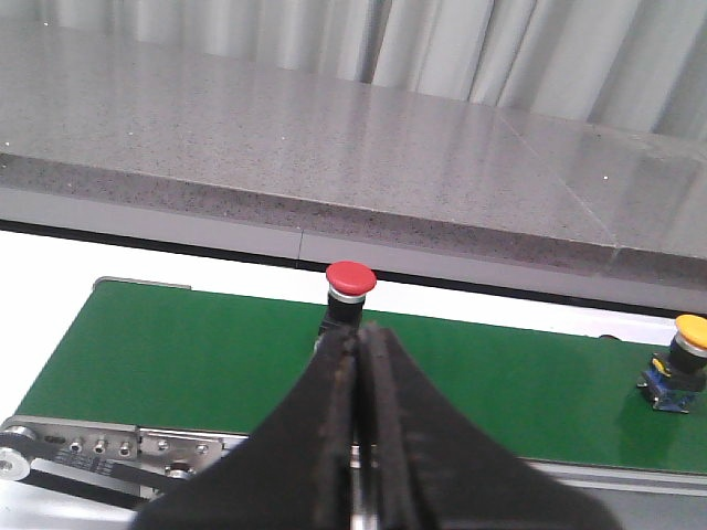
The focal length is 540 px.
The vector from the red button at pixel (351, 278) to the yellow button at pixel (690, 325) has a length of 27 centimetres.
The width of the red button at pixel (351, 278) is 4 centimetres.
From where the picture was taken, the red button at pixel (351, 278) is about 38 centimetres away.
